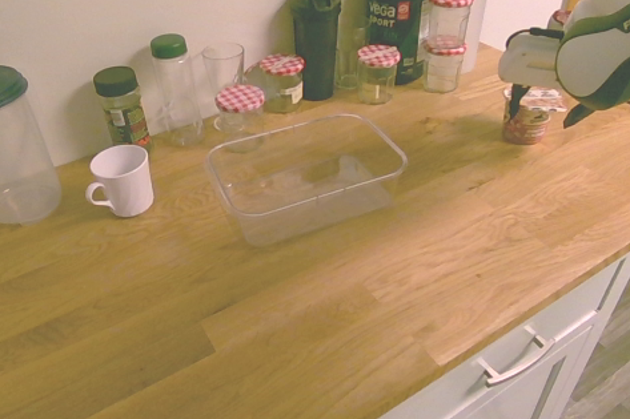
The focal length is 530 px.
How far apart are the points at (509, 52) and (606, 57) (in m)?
0.22
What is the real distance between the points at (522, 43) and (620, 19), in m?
0.21
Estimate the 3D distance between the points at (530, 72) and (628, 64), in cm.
24.0
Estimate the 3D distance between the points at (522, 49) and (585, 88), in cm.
17.5
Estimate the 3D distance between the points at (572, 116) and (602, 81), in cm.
32.0
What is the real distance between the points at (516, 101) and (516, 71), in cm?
8.0
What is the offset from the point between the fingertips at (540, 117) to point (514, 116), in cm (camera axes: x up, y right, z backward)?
0.1, -4.4, 0.8
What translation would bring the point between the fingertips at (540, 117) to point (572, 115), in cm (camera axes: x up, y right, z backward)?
0.2, 3.9, 2.3
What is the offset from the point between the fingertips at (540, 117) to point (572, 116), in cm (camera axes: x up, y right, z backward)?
0.0, 3.8, 2.4
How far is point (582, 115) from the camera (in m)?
0.80
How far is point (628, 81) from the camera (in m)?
0.52
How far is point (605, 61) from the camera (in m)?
0.52
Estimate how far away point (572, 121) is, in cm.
82.1
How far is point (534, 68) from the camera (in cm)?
73.1
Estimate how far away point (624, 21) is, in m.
0.49
